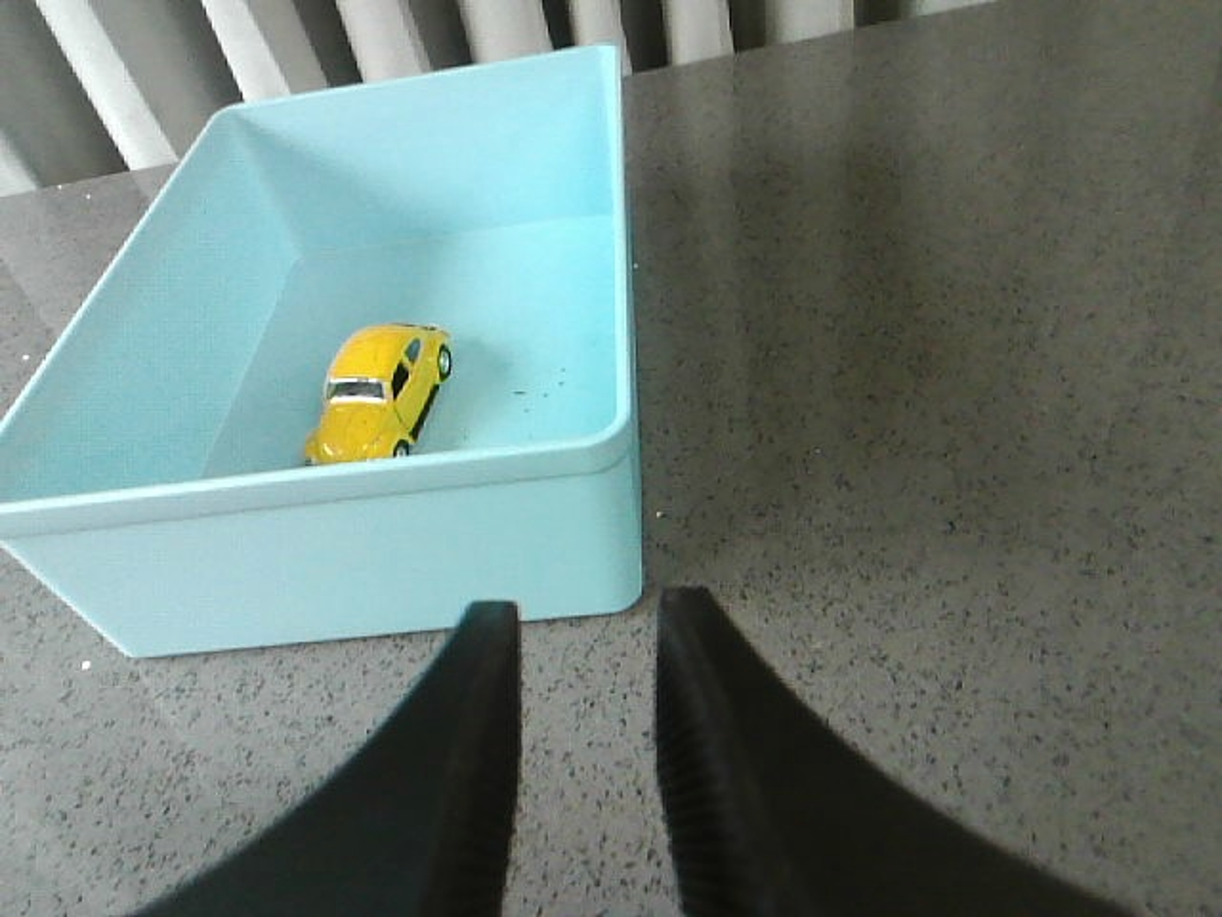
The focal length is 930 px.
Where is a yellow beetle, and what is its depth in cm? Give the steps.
Pixel: (388, 373)
Endpoints: (327, 381), (427, 412)
Apparent size = sqrt((427 - 327)^2 + (412 - 381)^2) = 105 px
Physical size: about 4.9 cm
Distance from the camera = focal length * physical size / apparent size = 930 * 4.9 / 105 = 43.4 cm
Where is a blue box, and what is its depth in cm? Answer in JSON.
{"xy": [451, 199], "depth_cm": 58.2}
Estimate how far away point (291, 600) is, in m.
0.35
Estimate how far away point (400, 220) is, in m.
0.59
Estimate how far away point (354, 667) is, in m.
0.37
